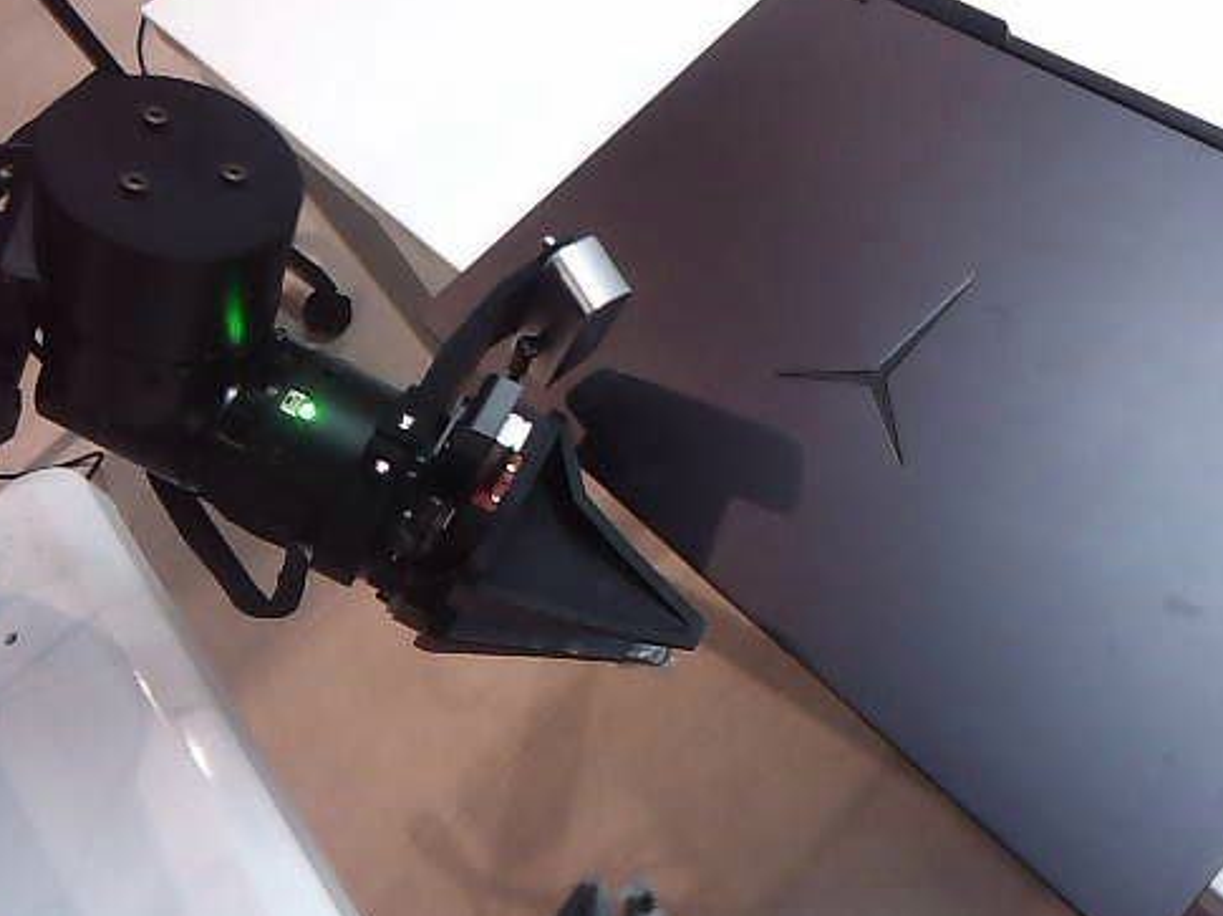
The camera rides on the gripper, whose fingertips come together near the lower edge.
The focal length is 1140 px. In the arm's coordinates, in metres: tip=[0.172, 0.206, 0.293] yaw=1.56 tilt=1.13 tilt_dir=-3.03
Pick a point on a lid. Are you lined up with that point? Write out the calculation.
Lid: at (1027, 521)
Going straight down, the gripper lands: below the picture
Error right in the picture ≈ 0.046 m
Error up in the picture ≈ 0.160 m
Picture right, in the arm's axes = (cos(yaw), sin(yaw)) = (cos(1.56), sin(1.56)) = (0.011, 1.000)
Picture up, in the arm's axes = (-sin(yaw), cos(yaw)) = (-1.000, 0.011)
Move = error right × picture right + error up × picture up = 0.046 × (0.011, 1.000) + 0.160 × (-1.000, 0.011) = (-0.159, 0.048) m
New position = tip + move = (0.172, 0.206) + (-0.159, 0.048) = (0.013, 0.254) m
Distance to move = √((-0.159)² + 0.048²) = 0.166 m
Lined up (within 0.02 m)? 0.166 ≥ 0.02, so no
